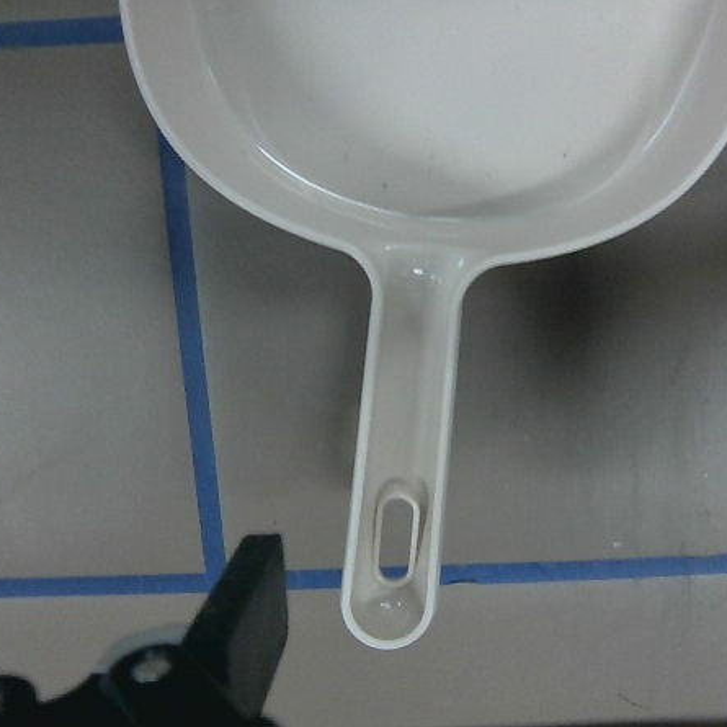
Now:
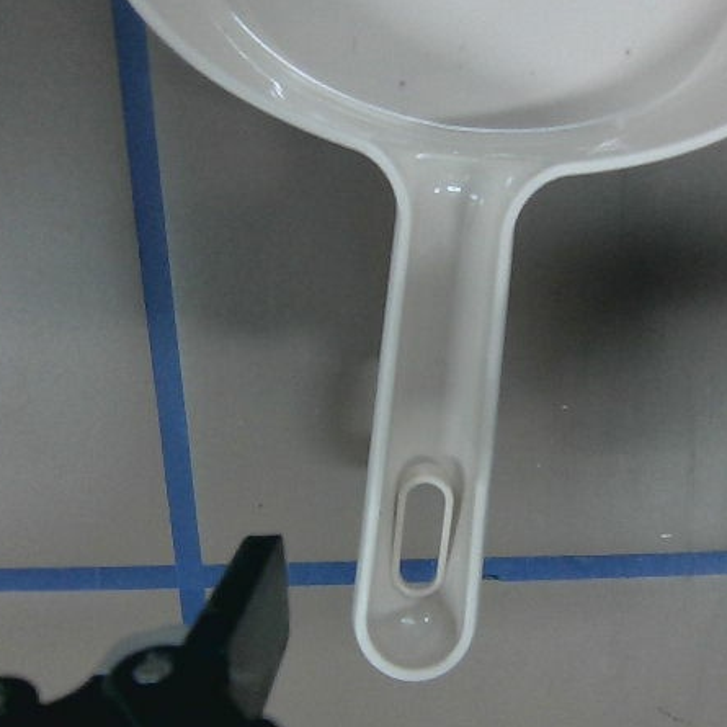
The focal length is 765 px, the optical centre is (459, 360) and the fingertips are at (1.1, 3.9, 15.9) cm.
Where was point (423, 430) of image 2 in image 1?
[396, 457]
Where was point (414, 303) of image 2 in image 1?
[386, 360]
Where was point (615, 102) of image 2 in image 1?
[555, 195]
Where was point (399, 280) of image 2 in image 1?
[374, 343]
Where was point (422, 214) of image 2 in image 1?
[391, 292]
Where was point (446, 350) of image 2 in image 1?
[413, 396]
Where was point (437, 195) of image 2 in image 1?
[404, 277]
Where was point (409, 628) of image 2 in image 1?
[386, 610]
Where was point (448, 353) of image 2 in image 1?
[415, 398]
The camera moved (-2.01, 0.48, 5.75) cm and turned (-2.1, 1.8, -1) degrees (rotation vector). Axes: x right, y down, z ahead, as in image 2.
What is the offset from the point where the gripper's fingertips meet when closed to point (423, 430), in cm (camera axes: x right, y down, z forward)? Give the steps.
Match in image 1: (396, 457)
Lens distortion: small
Without the rotation = (396, 457) rotated by (2.1, -1.8, 1) degrees = (371, 428)
Parallax in x = 371 - 423 = -52 px
Pixels from centre = 371 - 459 = -88 px
Depth = (focal length × move right - pixels from centre × move ahead) / parallax = (765 × (-2.01) - (-88) × 5.75) / (-52) = (-1537.65 - (-506)) / (-52) = -1031.65 / (-52) = 19.8 cm
Right of the camera = (x - centre x) × depth / focal length = (423 - 459) × 19.8 / 765 = -0.9 cm
Down from the camera = (y - centre y) × depth / focal length = (430 - 360) × 19.8 / 765 = 1.8 cm
Offset = (right, down, depth) - fingertips = (-0.9, 1.8, 19.8) - (1.1, 3.9, 15.9) = (-2.0, -2.1, 3.9) cm
Is that point where the fingertips would close? no
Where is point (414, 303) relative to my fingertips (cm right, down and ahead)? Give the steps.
Match in image 1: (386, 360)
Lens distortion: small
Without the rotation = (386, 360) rotated by (2.1, -1.8, 1) degrees = (362, 330)
Parallax in x = 362 - 414 = -52 px
Pixels from centre = 362 - 459 = -97 px
Depth = (focal length × move right - pixels from centre × move ahead) / parallax = (765 × (-2.01) - (-97) × 5.75) / (-52) = (-1537.65 - (-557.75)) / (-52) = -979.9 / (-52) = 18.8 cm
Right of the camera = (x - centre x) × depth / focal length = (414 - 459) × 18.8 / 765 = -1.1 cm
Down from the camera = (y - centre y) × depth / focal length = (303 - 360) × 18.8 / 765 = -1.4 cm
Offset = (right, down, depth) - fingertips = (-1.1, -1.4, 18.8) - (1.1, 3.9, 15.9) = (-2.2, -5.3, 2.9) cm
Is that point where the fingertips would close? no
